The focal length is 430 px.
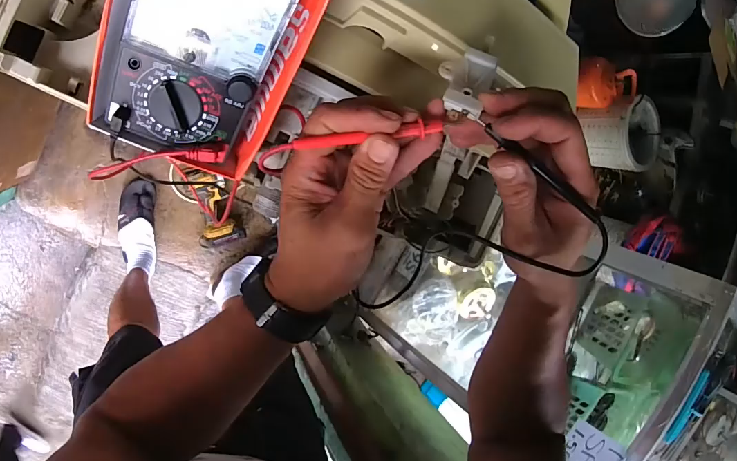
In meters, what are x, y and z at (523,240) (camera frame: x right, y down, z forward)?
(0.095, 0.009, 0.250)

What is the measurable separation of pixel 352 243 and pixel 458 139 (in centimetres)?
9.2

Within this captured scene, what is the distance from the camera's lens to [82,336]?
3.891ft

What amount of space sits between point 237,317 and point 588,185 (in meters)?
0.240

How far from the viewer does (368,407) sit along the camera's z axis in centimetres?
80.0

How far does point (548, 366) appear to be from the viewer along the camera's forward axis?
343 millimetres

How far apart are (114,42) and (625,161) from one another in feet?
5.267

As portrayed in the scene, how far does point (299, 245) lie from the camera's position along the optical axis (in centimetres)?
25.3

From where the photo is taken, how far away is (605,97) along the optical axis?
1.325 metres

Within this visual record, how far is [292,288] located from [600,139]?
1556 millimetres

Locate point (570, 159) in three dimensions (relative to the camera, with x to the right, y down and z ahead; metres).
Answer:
(0.118, -0.035, 0.223)

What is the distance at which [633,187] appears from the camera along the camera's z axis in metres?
1.639

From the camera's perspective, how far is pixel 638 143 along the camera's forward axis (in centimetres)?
139.1

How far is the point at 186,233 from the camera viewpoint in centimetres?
115.7

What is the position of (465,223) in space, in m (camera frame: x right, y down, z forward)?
(0.096, -0.004, 0.412)

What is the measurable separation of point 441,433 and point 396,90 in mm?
701

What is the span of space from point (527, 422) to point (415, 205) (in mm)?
236

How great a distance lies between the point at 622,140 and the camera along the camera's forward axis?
52.10 inches
